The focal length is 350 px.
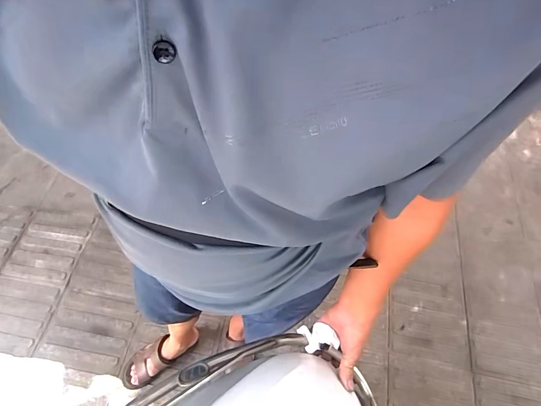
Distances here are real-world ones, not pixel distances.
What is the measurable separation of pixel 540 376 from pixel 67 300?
5.524ft

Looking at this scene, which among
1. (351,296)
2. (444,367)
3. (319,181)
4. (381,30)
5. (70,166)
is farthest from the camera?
(444,367)

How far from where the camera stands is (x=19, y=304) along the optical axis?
1196 mm

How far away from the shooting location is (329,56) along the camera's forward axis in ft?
0.530

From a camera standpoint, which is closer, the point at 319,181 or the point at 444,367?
the point at 319,181

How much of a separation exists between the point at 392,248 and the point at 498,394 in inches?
44.60

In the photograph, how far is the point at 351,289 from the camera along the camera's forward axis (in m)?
0.508

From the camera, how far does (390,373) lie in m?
1.210

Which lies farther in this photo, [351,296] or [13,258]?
[13,258]

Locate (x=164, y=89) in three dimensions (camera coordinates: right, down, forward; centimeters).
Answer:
(-5.5, -5.9, 18.0)

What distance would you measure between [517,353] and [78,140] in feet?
5.067

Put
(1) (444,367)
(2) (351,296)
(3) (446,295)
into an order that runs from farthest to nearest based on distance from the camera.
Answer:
(3) (446,295), (1) (444,367), (2) (351,296)

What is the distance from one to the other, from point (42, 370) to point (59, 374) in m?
0.054

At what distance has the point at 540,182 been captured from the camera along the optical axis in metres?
1.622

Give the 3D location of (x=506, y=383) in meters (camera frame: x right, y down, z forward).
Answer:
(0.800, 0.613, 1.173)

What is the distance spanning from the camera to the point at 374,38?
15.4cm

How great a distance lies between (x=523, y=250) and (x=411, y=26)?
1.645m

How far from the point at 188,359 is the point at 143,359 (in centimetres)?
13.9

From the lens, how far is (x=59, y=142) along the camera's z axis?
24.3cm

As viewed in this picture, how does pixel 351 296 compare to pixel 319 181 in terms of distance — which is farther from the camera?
pixel 351 296

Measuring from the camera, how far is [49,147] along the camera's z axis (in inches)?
9.74

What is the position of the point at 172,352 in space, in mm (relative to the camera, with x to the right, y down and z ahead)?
(-308, 470, 1088)

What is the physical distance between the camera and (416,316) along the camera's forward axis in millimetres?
1277
